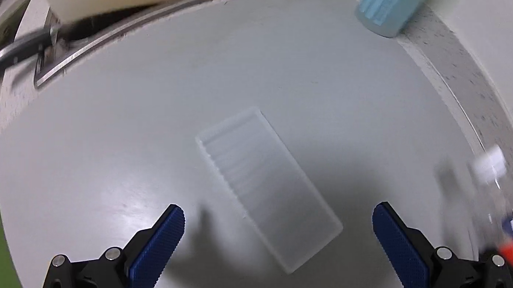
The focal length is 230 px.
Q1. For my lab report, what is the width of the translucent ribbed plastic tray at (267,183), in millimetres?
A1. Maybe 50 millimetres.

